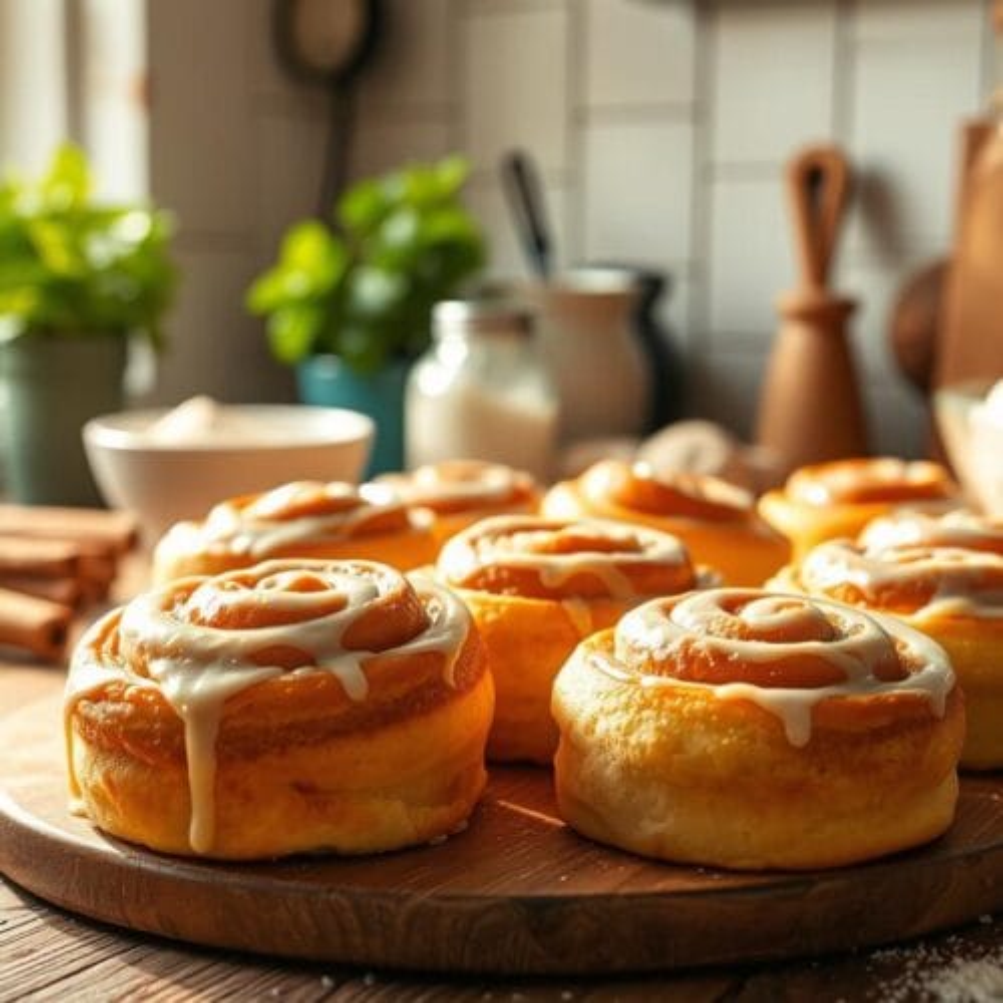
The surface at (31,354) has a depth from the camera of 1.4 m.
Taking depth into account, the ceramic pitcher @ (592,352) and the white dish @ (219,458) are 0.4 m apart.
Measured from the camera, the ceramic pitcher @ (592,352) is 1.6 m away.
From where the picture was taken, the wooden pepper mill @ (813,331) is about 1.5 m away.
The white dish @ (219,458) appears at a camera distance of 1.2 m.
